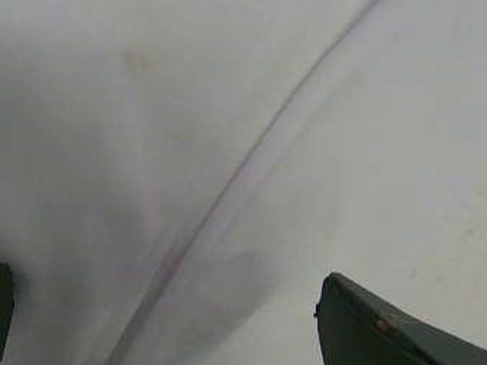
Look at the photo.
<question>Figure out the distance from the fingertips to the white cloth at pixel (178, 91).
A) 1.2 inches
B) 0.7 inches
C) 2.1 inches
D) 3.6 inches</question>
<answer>C</answer>
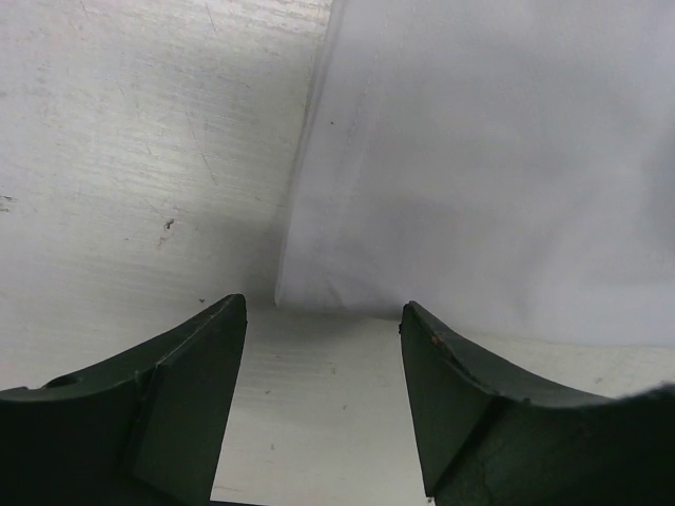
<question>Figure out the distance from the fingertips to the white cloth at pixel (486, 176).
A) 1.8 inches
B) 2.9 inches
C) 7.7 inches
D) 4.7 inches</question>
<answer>B</answer>
